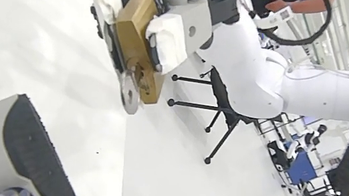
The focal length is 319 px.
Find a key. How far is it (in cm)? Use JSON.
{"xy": [129, 95], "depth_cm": 14.3}
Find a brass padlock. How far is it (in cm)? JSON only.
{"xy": [135, 25], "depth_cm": 12.9}
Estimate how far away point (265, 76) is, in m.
0.54
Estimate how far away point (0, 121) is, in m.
0.09
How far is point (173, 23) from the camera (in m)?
0.14
